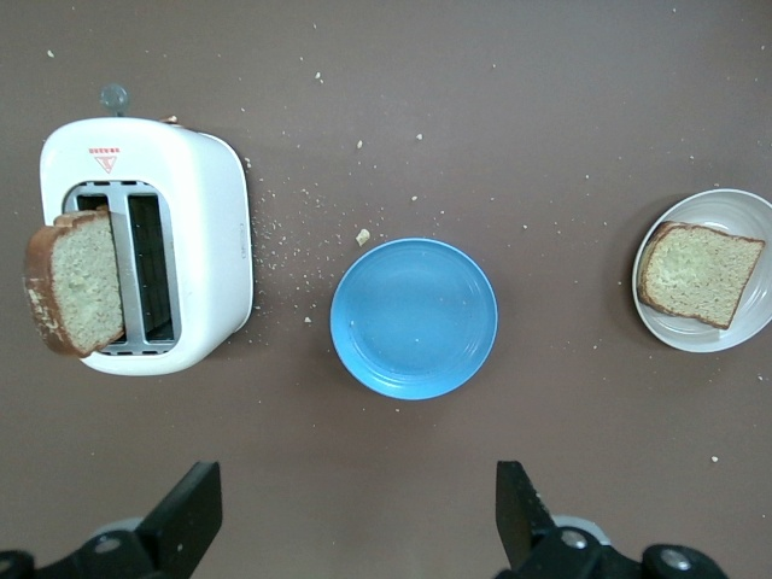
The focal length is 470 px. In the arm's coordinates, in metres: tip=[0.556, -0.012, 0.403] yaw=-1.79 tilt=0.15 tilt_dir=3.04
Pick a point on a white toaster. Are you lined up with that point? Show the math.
White toaster: pixel (145, 241)
Spot straight below the gripper: (375, 269)
Offset right in the image ≈ -0.200 m
Offset up in the image ≈ 0.053 m
Image right, in the arm's axes = (cos(yaw), sin(yaw)) = (cos(-1.79), sin(-1.79)) = (-0.217, -0.976)
Image up, in the arm's axes = (-sin(yaw), cos(yaw)) = (0.976, -0.217)
Move = offset right × image right + offset up × image up = -0.200 × (-0.217, -0.976) + 0.053 × (0.976, -0.217) = (0.095, 0.184) m
Target = tip + move = (0.556, -0.012) + (0.095, 0.184) = (0.651, 0.172) m
Length of the move = √(0.095² + 0.184²) = 0.207 m
Lined up (within 0.02 m)? 0.207 ≥ 0.02, so no
